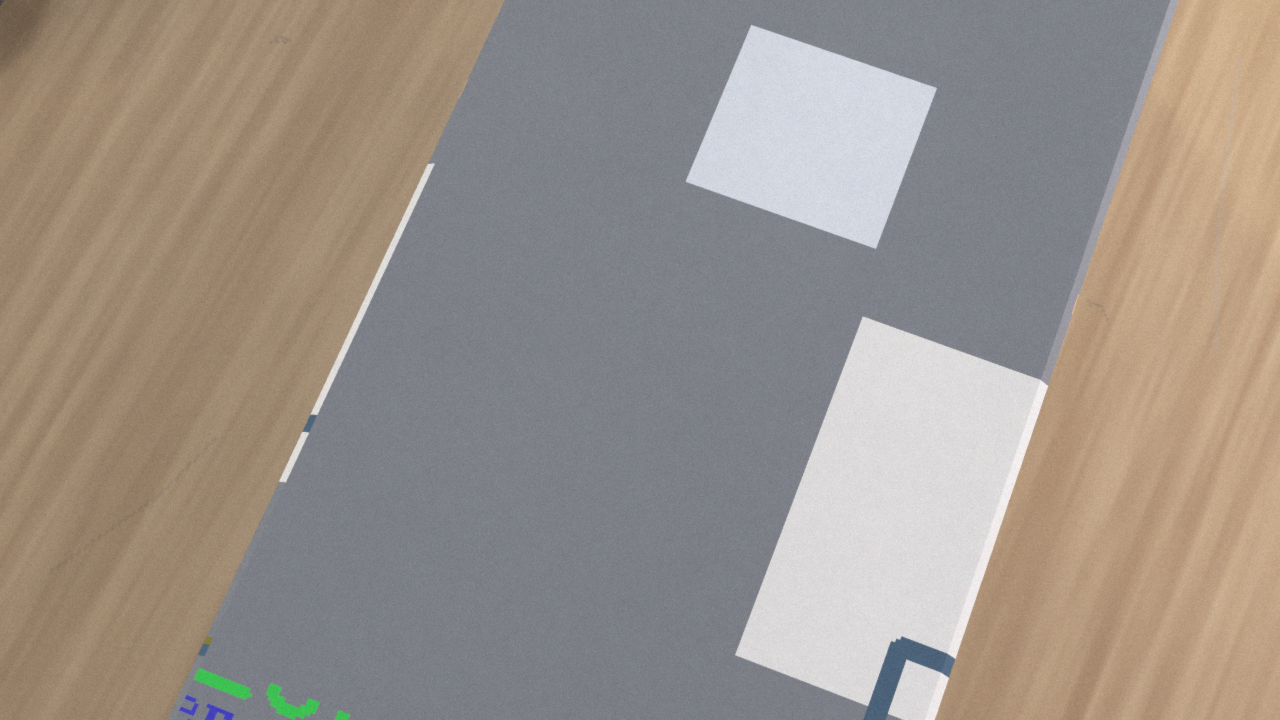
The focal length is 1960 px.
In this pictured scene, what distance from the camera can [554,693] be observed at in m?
0.161

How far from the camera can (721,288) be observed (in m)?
0.172

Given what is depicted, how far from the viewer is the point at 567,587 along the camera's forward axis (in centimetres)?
16.4

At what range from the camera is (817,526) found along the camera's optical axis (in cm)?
16.5

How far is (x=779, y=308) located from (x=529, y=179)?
0.025 metres

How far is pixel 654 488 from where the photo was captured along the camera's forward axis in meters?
0.166

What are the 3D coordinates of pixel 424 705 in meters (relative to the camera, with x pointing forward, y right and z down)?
(0.160, -0.018, 0.028)

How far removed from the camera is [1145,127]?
433mm

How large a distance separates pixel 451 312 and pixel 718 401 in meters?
0.025

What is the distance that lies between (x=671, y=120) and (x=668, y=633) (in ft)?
0.155

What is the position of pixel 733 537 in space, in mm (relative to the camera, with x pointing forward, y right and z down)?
(165, 8, 15)

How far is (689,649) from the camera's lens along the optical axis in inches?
6.37

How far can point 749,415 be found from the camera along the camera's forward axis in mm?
169

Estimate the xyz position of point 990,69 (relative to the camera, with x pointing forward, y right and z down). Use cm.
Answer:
(17.9, 3.2, -2.7)

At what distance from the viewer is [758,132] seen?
0.177m

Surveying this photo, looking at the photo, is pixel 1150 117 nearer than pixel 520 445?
No

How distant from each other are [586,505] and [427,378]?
0.059 ft

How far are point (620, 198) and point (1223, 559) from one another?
26.1 cm

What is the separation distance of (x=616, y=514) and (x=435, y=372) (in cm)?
2.0

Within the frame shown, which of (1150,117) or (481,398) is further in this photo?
(1150,117)
